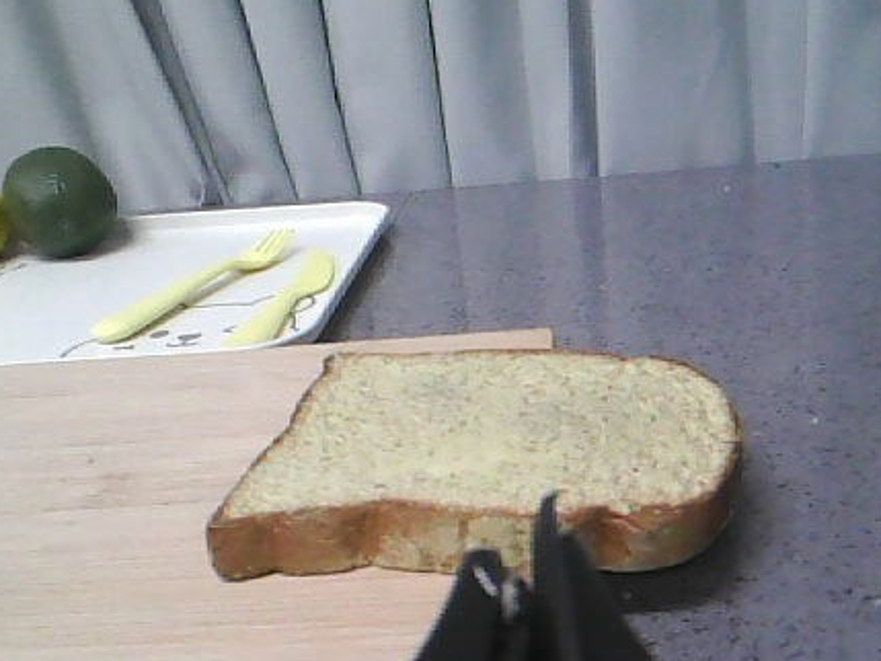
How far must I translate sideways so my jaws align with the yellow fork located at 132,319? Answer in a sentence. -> Taken left-right from the claw, the yellow fork located at 132,319 is located 7.6 in to the left.
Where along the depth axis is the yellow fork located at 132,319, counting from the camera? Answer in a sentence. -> The distance from the camera to the yellow fork located at 132,319 is 20.1 in.
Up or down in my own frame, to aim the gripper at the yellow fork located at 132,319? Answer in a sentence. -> In the gripper's own frame, pointing straight at the yellow fork located at 132,319 requires the gripper to move down.
